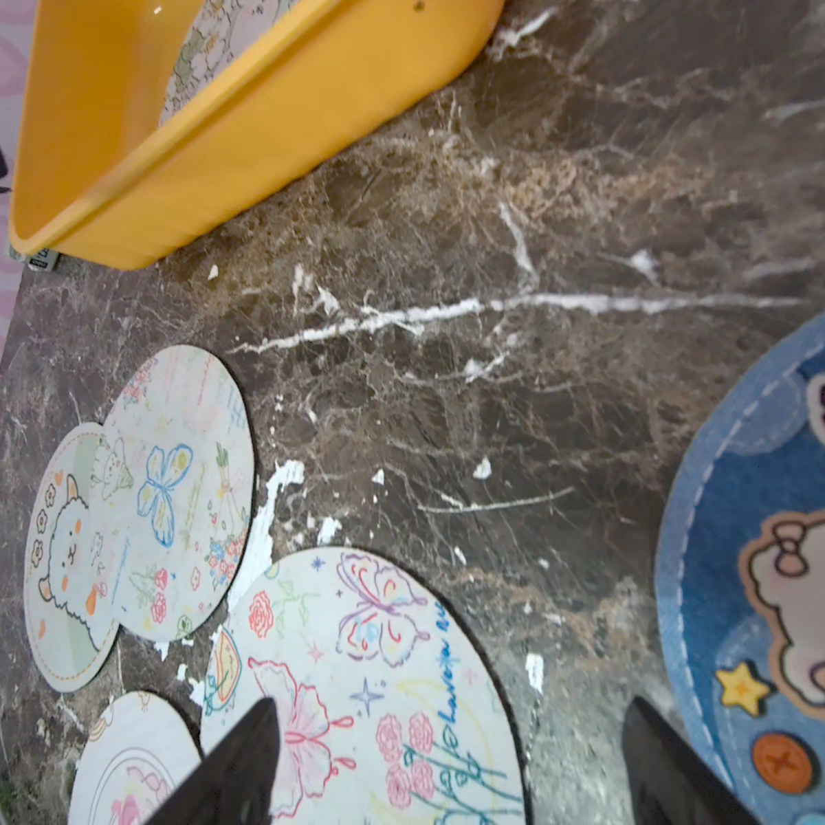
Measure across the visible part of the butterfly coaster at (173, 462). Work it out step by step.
True size ≈ 17.2 cm
Opposite edges: (165, 349), (184, 635)
Apparent size = √((184 − 165)² + (635 − 349)²) = 287 px
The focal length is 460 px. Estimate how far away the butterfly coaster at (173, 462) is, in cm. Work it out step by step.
Distance from the camera = focal length × true size / apparent size = 460 × 17.2 / 287 = 27.6 cm
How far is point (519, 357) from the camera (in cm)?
18.0
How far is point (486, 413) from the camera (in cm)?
18.4
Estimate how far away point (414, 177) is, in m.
0.22
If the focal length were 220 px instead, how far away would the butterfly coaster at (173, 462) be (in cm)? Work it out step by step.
Distance from the camera = focal length × true size / apparent size = 220 × 17.2 / 287 = 13.2 cm
